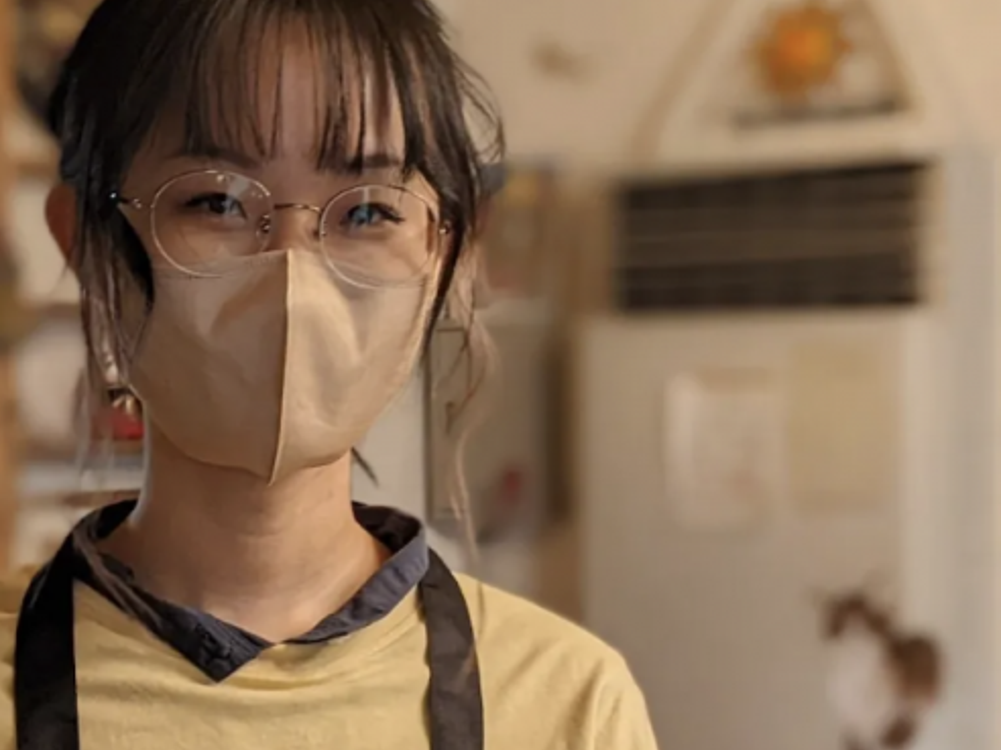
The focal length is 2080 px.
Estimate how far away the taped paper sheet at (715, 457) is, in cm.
321.9
